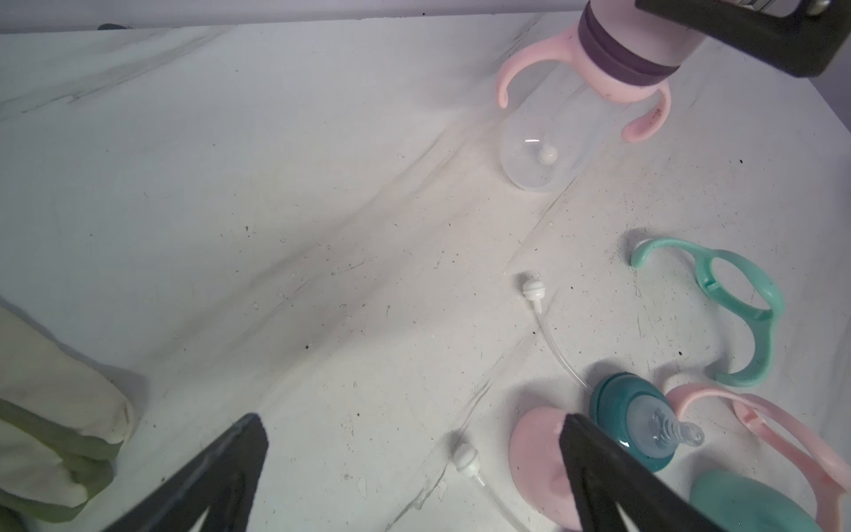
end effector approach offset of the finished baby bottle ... 15 cm.
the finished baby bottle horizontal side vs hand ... Right.
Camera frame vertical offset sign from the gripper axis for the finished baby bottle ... Up.
